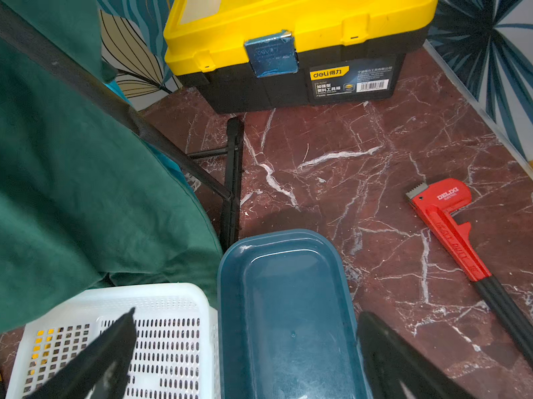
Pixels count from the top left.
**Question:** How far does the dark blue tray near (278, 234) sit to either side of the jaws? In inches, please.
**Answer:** Approximately 1.6 in right.

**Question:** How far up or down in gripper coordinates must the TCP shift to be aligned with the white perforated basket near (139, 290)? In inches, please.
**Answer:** You'd move 6.1 in down.

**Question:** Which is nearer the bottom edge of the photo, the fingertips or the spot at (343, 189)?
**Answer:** The fingertips are closer to the bottom edge than the spot at (343, 189).

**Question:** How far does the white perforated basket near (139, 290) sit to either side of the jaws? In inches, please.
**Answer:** Approximately 5.8 in left.

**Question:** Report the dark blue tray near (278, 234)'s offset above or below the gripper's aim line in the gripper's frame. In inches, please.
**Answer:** The gripper's vertical error to the dark blue tray near (278, 234), expressed in its own frame, is 3.5 in down.

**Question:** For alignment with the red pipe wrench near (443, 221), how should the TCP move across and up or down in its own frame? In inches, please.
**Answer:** The gripper should go 9.7 in right and 2.5 in down.

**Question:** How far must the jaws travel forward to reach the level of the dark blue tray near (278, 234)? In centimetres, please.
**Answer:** Around 18.4 cm forward.

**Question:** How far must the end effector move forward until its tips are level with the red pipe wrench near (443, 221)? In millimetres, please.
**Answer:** The red pipe wrench near (443, 221): 177 mm.

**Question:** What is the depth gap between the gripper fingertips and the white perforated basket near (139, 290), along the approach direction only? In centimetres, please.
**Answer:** About 15.7 cm along the axis.

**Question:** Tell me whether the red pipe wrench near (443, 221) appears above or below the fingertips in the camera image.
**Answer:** In the camera image, the red pipe wrench near (443, 221) is above the fingertips.

